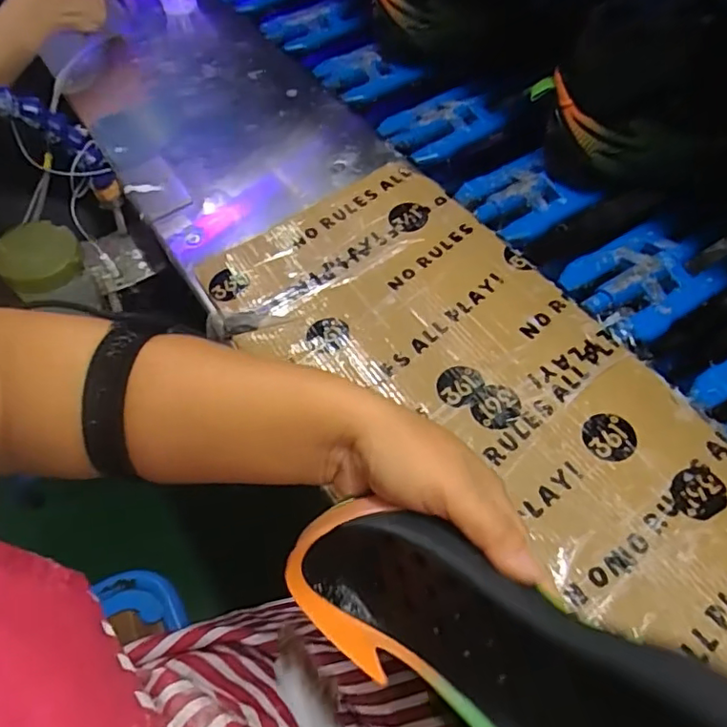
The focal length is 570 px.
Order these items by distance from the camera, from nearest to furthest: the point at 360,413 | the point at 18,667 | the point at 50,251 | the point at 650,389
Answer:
the point at 18,667 → the point at 360,413 → the point at 650,389 → the point at 50,251

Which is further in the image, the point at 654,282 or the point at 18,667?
the point at 654,282

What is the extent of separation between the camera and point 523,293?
1.479ft

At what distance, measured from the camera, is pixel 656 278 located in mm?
493

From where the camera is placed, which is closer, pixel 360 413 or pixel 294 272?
pixel 360 413

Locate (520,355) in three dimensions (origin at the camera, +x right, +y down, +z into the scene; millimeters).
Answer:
(115, -6, 420)

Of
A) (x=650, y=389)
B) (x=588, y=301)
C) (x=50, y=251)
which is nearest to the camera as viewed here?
(x=650, y=389)

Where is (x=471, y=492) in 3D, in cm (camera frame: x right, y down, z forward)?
(4.7, 5.6, 24.7)

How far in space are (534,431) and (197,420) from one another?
226 millimetres

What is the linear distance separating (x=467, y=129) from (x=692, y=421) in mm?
401

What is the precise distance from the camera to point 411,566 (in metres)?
0.278

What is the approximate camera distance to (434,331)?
0.440 m

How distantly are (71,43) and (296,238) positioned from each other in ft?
1.457

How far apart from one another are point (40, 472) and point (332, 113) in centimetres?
46.9

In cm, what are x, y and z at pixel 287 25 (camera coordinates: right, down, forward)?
(-10.4, -46.2, 78.4)

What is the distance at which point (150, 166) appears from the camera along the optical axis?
575 mm

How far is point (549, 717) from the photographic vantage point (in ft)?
0.795

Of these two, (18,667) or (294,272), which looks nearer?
(18,667)

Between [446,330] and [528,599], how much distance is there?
241 mm

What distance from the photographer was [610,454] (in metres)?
0.375

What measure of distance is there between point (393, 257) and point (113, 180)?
0.961ft

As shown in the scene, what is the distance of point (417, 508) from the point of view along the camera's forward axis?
0.834 ft

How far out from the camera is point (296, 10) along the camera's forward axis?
2.659 feet
